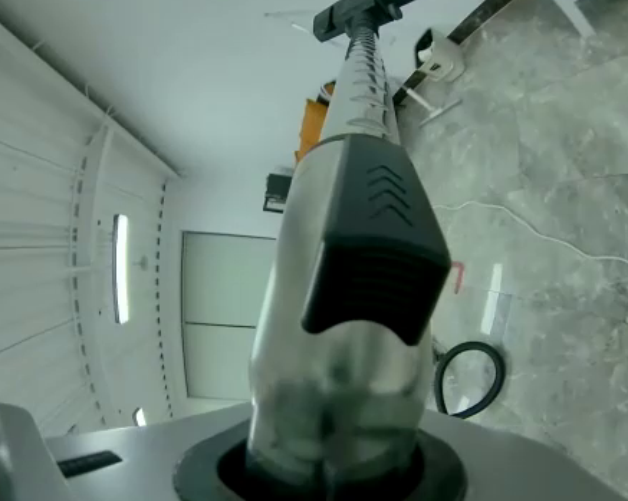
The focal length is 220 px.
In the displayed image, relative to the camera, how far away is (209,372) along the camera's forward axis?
147.74 inches

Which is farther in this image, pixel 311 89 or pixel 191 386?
pixel 191 386

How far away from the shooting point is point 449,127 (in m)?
1.036

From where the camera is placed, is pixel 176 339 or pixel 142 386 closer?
pixel 142 386

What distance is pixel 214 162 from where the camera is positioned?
324.2cm

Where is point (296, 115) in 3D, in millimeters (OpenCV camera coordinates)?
(-176, -1353, 2059)

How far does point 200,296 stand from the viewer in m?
3.799

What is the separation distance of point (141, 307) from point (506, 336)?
420.8cm

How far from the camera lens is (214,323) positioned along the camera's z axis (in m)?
3.825

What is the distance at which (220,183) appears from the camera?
148.54 inches

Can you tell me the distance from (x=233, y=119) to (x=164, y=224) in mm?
2455

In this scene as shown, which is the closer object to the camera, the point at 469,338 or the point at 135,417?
the point at 469,338

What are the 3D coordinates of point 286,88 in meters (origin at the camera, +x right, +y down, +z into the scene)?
(-0.234, -1.375, 1.669)

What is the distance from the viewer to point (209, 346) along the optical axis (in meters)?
3.782

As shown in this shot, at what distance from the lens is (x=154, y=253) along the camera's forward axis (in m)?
3.358

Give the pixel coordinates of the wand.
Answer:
[342, 296]

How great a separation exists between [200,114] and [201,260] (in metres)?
2.581

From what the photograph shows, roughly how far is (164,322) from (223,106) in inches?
143.79
